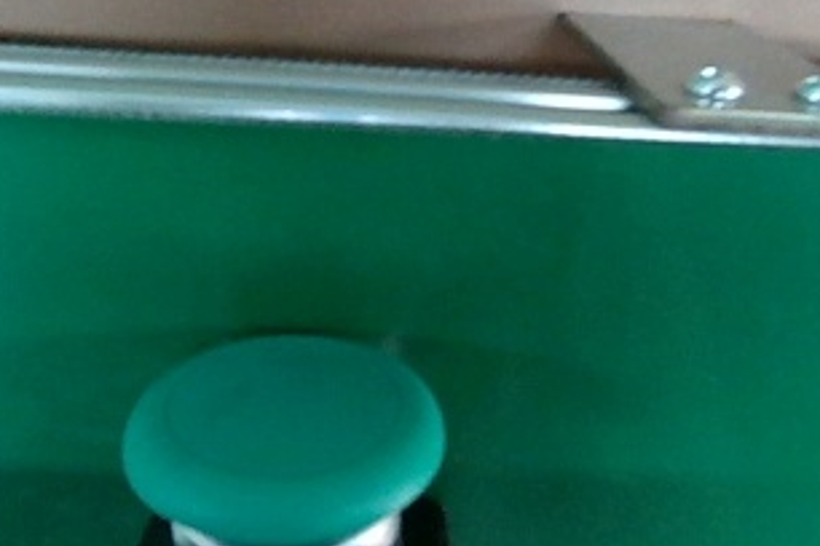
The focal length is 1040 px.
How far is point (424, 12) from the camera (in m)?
0.195
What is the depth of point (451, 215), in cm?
13.5
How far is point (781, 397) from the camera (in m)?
0.145
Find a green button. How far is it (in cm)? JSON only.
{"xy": [274, 445], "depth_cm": 12.3}
